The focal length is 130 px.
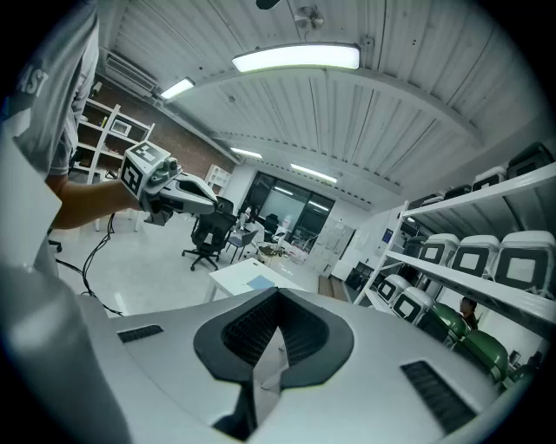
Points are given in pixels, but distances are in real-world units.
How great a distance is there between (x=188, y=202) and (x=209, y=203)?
39 mm

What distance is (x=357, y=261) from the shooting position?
12.206ft

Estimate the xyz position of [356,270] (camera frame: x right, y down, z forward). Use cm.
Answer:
(237.9, 143.7, 356.0)

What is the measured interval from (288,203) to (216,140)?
3.524 meters

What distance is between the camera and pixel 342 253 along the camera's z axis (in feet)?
12.540

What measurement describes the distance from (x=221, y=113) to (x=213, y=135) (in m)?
1.576

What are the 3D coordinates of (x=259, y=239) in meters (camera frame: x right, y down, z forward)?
(-0.436, 0.352, 2.796)

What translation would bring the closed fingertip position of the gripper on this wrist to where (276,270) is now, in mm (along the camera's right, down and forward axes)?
(-61, 1099, 3011)

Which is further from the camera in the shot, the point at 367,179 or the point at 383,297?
the point at 367,179

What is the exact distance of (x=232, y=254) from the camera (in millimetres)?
2749

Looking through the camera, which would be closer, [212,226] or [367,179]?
[212,226]

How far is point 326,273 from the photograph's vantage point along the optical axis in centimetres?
384.0

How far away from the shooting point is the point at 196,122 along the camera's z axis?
2991 millimetres

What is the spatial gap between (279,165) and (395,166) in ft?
12.429

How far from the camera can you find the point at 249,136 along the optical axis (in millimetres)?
3192

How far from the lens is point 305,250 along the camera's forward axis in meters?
4.592

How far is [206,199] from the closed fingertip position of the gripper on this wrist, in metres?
0.196

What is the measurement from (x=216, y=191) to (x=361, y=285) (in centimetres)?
612.3

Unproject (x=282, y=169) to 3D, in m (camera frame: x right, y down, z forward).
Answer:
(0.133, -2.158, 4.960)

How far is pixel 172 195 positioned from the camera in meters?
0.186

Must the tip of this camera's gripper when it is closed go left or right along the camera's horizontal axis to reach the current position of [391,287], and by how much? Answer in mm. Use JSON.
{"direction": "right", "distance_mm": 985}

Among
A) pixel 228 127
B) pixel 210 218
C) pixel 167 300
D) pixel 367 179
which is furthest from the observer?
pixel 228 127

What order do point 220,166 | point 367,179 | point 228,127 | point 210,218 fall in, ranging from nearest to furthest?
point 210,218 < point 367,179 < point 228,127 < point 220,166

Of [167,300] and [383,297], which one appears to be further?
[167,300]

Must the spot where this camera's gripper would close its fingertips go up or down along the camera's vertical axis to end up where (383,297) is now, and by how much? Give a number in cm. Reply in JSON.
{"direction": "down", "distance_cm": 60.6}

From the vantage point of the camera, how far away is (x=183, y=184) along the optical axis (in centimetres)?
22.1

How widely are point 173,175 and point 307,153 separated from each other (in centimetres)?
300.7
